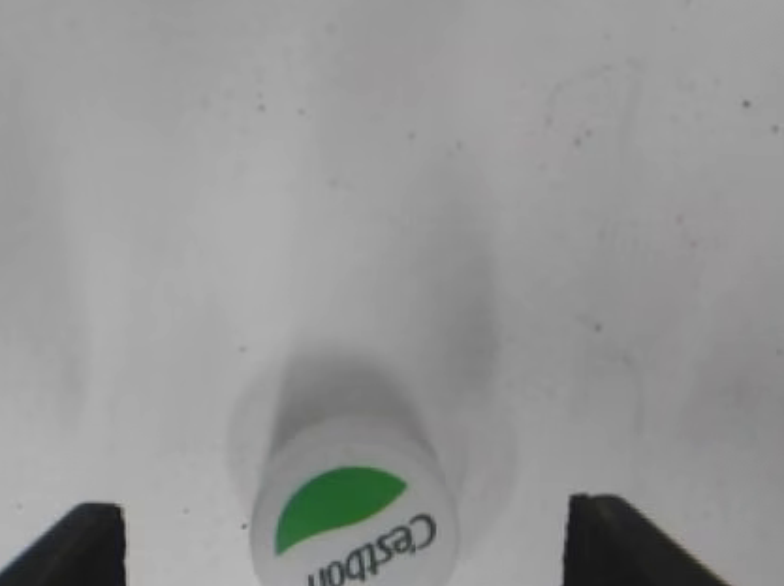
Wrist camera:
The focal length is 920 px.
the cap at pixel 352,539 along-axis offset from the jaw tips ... 0.009 m
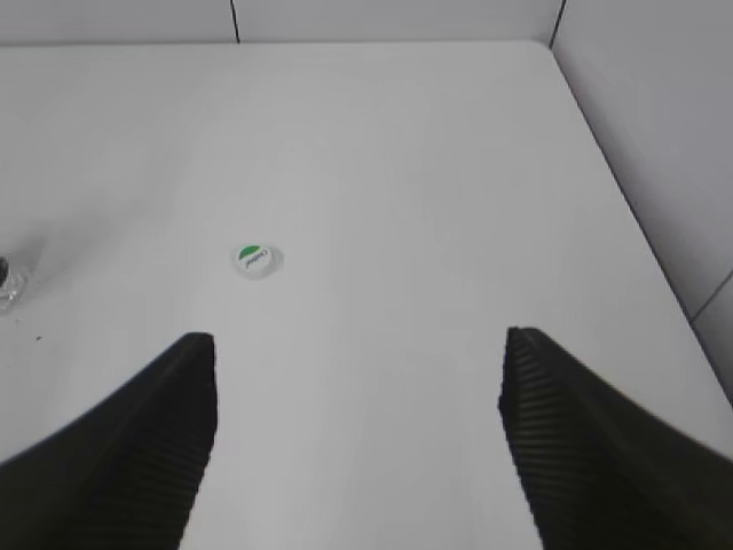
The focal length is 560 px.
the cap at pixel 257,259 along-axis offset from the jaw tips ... 0.329 m
